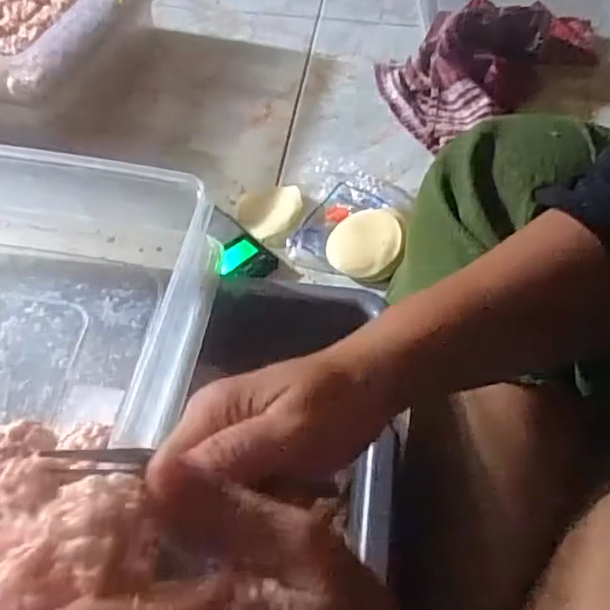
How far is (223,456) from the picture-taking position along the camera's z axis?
9.11 inches

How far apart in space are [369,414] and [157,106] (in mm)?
616

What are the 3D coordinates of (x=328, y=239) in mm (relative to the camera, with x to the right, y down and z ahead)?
(24, -64, 618)

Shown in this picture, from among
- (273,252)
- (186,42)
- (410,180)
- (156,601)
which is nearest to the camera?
(156,601)

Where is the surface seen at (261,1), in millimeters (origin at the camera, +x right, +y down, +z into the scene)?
(-63, -435, 877)

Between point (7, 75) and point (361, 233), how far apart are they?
393mm

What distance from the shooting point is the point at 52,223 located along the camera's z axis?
473 mm

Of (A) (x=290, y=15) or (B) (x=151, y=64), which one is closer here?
(B) (x=151, y=64)

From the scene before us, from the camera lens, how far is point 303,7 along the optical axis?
2.858 ft

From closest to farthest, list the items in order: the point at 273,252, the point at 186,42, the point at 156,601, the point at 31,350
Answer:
the point at 156,601 < the point at 31,350 < the point at 273,252 < the point at 186,42

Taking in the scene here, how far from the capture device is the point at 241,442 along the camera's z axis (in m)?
0.234

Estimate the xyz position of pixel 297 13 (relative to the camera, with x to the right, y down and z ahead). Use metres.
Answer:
(-0.011, -0.417, 0.873)

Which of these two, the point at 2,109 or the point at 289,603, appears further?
the point at 2,109

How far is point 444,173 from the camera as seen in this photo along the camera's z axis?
0.457 metres

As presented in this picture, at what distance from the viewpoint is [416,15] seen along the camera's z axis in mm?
881

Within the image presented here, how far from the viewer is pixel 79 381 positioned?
15.84 inches

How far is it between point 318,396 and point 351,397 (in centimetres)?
1.6

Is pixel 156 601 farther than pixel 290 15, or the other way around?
pixel 290 15

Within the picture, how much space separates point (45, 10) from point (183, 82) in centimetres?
17.0

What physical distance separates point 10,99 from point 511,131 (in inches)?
20.55

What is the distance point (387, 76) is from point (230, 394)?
2.021ft

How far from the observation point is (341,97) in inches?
30.67

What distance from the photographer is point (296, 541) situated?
199 mm
